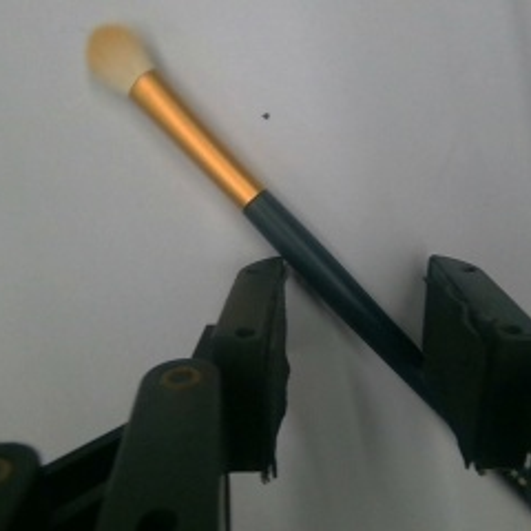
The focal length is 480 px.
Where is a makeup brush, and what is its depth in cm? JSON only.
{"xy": [120, 60], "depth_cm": 10.1}
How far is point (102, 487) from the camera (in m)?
0.061
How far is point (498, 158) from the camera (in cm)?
10.8
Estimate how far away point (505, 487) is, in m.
0.114
